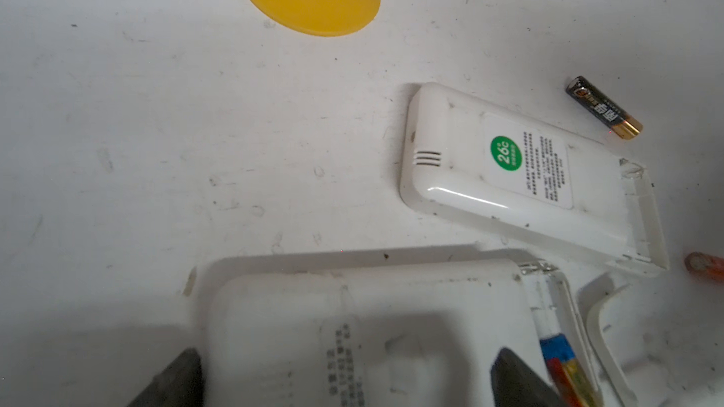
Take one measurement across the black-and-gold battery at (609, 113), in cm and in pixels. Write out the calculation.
True size: about 4.6 cm
Edge pixels: (570, 82), (636, 135)
Apparent size = sqrt((636 - 570)^2 + (135 - 82)^2) = 85 px
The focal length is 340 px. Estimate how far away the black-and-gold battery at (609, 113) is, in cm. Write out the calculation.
Depth = focal length * true size / apparent size = 340 * 4.6 / 85 = 18.4 cm
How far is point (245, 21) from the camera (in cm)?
14.9
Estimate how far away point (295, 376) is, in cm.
9.4
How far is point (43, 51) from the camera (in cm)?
12.0
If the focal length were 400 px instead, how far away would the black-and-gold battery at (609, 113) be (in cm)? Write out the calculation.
Depth = focal length * true size / apparent size = 400 * 4.6 / 85 = 21.6 cm
